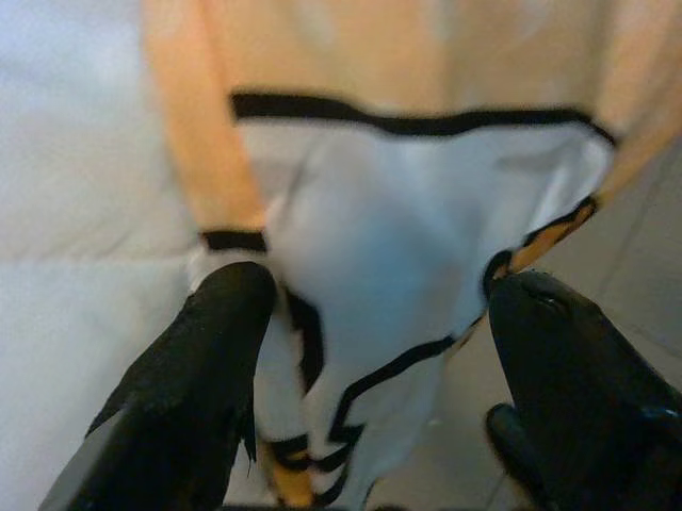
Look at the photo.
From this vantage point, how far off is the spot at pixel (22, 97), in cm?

8.9 cm

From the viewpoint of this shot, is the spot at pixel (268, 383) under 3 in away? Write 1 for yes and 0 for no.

0

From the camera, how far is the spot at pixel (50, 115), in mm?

90 mm

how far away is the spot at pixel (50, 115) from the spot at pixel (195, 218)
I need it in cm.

3.5 cm

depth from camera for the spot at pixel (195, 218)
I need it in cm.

10.2 cm

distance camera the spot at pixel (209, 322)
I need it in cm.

7.7 cm

